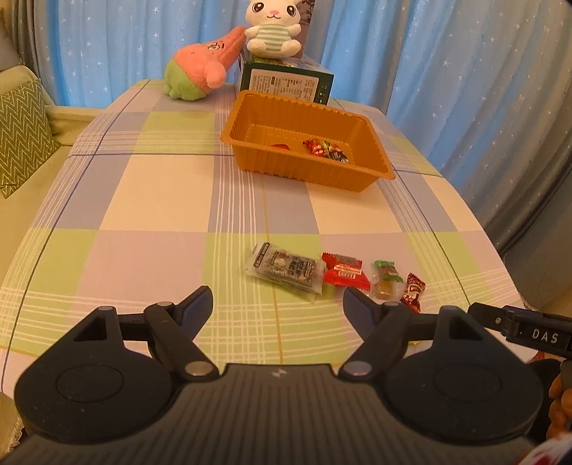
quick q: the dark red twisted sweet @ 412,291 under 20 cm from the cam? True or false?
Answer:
False.
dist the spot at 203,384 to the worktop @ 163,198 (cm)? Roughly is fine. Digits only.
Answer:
34
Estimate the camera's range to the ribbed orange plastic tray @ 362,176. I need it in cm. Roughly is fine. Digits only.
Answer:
41
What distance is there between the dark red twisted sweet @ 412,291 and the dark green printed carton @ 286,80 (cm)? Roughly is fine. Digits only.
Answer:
48
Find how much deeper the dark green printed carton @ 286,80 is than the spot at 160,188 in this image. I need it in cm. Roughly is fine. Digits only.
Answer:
16
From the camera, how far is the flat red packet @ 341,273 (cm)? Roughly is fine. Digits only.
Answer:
28
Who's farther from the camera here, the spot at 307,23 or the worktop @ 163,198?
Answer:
spot at 307,23
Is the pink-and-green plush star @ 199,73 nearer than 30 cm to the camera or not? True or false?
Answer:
False.
